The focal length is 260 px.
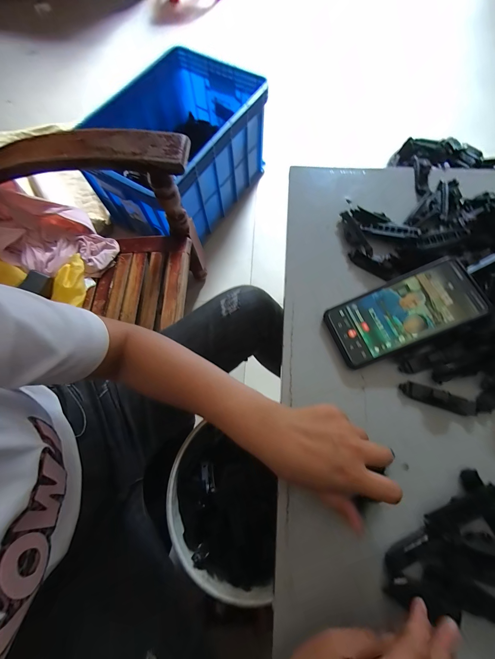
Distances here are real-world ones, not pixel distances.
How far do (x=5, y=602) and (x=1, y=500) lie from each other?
0.235 ft

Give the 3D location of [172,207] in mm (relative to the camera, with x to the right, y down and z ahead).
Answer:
(-176, -286, 616)

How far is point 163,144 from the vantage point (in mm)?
501

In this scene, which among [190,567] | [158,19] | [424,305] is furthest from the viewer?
[158,19]

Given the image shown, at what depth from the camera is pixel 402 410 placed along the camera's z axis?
0.304 m

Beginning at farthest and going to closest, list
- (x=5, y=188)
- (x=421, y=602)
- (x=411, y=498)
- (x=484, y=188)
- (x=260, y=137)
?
(x=260, y=137) → (x=5, y=188) → (x=484, y=188) → (x=411, y=498) → (x=421, y=602)

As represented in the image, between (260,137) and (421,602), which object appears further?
(260,137)

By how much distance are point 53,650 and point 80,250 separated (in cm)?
79.1

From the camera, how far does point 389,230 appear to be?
36.0cm

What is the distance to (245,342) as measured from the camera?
1.488ft

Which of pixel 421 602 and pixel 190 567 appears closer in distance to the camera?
pixel 421 602

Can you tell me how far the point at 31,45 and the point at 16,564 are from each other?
274.2 cm

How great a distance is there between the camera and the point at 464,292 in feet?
0.996

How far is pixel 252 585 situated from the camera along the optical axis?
1.441ft

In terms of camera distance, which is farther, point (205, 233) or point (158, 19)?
point (158, 19)

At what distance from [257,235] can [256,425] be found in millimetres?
977

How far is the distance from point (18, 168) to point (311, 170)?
58.1cm

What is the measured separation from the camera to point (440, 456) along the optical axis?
0.285 meters

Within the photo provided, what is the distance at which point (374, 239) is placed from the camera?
362mm

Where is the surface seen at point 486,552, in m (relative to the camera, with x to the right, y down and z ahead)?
(0.222, 0.208, 0.245)

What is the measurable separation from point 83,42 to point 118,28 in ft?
1.089

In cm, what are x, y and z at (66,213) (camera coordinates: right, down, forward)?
(-48.0, -30.9, 70.0)

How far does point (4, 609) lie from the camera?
18.3 centimetres
